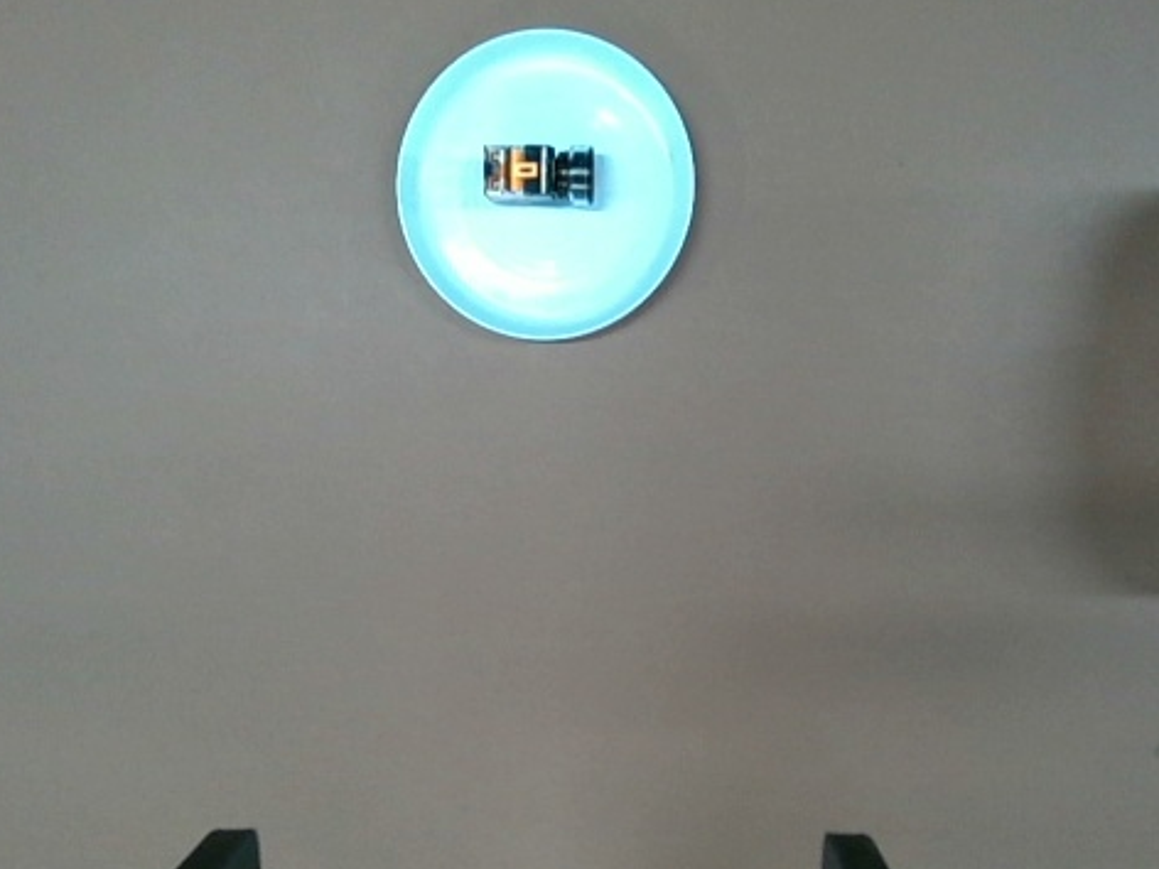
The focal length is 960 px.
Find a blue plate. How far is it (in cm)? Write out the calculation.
Location: (531, 271)
Edge pixels: (545, 30), (545, 339)
Span in pixels = 339 - 30 = 309 px
Actual span ~ 18.5 cm
Depth = focal length * actual span / span in pixels = 960 * 18.5 / 309 = 57.5 cm
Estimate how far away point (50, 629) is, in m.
0.68
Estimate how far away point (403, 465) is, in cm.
63.9
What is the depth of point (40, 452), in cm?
65.6
